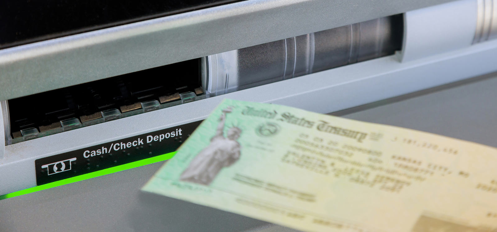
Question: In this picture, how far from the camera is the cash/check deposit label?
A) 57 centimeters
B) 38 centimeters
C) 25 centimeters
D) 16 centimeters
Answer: A) 57 centimeters

